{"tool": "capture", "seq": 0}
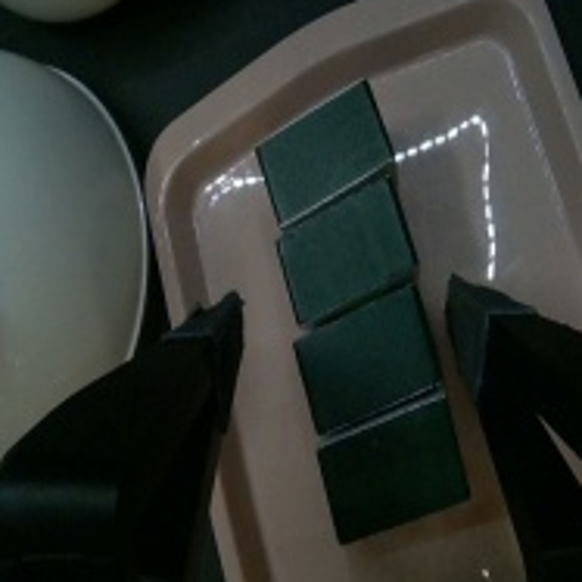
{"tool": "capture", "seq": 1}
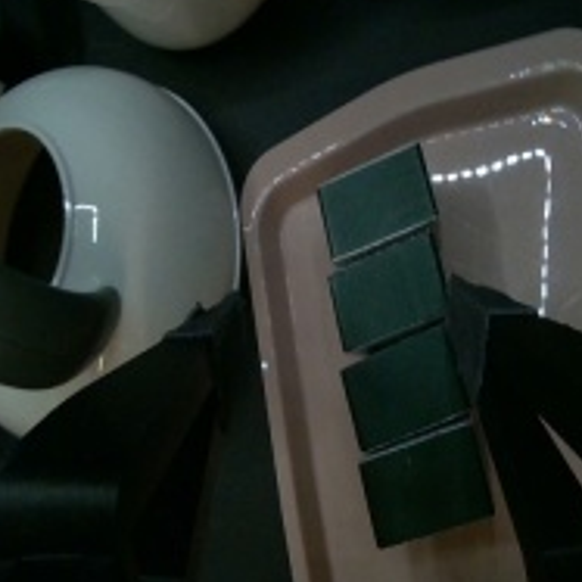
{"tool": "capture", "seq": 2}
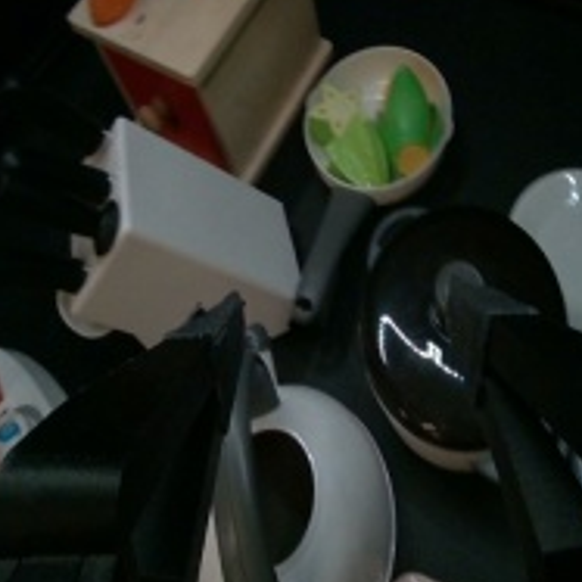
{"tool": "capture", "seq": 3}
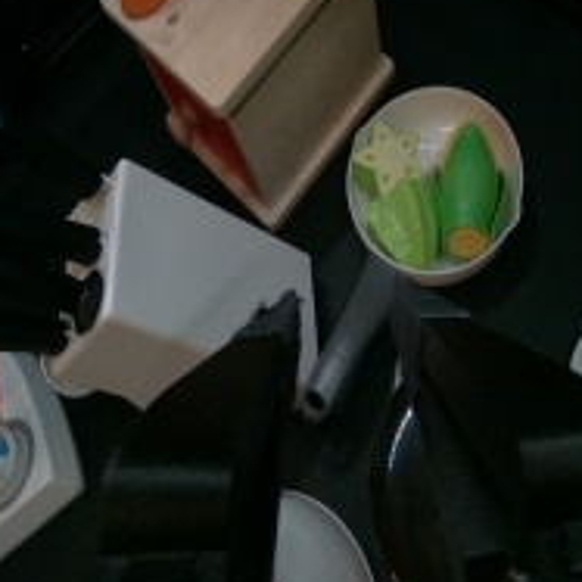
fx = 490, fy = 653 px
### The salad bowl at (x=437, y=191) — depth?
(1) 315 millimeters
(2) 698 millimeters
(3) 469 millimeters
(1)

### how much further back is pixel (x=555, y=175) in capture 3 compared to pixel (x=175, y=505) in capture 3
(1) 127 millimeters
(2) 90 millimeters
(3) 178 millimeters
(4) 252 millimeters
(4)

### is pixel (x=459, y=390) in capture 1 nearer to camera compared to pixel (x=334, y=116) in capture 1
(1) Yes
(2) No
(1)

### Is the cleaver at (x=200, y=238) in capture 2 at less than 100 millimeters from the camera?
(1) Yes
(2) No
(2)

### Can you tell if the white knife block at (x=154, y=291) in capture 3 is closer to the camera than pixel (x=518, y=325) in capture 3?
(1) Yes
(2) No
(1)

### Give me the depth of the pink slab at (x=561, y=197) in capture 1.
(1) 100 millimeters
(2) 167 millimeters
(2)

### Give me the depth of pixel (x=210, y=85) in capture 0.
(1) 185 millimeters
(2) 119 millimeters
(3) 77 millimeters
(1)

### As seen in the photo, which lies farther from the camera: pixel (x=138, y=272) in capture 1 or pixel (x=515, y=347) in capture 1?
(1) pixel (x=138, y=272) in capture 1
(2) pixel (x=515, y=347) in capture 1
(1)

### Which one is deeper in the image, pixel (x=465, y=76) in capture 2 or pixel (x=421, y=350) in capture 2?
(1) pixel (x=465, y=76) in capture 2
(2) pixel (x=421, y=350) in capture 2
(1)

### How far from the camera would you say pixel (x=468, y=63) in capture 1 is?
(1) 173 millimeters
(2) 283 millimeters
(1)

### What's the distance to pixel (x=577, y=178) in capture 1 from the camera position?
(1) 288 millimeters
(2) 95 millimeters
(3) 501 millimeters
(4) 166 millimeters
(4)

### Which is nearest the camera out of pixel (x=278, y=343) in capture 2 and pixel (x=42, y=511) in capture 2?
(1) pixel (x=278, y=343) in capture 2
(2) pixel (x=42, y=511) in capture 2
(2)

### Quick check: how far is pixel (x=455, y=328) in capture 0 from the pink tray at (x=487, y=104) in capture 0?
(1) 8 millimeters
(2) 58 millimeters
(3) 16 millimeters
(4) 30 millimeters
(2)

